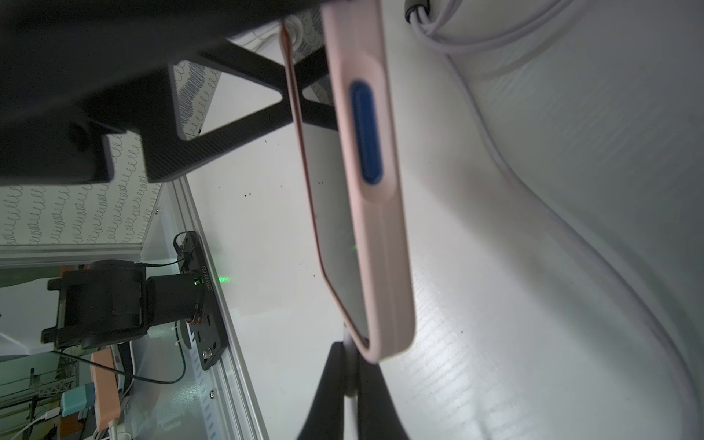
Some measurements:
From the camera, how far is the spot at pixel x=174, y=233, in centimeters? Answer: Approximately 46.9 centimeters
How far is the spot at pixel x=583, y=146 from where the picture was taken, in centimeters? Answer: Approximately 12.0 centimeters
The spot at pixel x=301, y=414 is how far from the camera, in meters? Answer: Approximately 0.233 meters
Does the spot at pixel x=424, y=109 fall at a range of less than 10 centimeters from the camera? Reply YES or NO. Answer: NO
